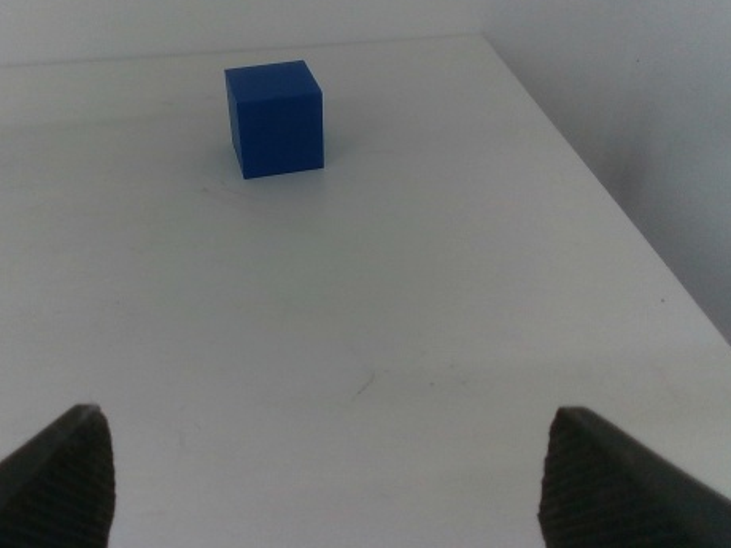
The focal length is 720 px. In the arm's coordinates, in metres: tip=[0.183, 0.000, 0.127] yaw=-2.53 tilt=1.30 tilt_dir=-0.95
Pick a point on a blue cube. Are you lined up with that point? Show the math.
Blue cube: at (275, 118)
Spot straight below the gripper: below the image
Gap right in the image ≈ -0.021 m
Gap up in the image ≈ 0.316 m
Image right, in the arm's axes = (cos(yaw), sin(yaw)) = (cos(-2.53), sin(-2.53)) = (-0.819, -0.574)
Image up, in the arm's axes = (-sin(yaw), cos(yaw)) = (0.574, -0.819)
Move = gap right * image right + gap up * image up = -0.021 * (-0.819, -0.574) + 0.316 * (0.574, -0.819) = (0.199, -0.247) m
Goal = tip + move = (0.183, 0.000) + (0.199, -0.247) = (0.382, -0.247) m
Distance to move = sqrt(0.199^2 + (-0.247)^2) = 0.317 m
Lined up (within 0.02 m)? 0.317 >= 0.02, so no
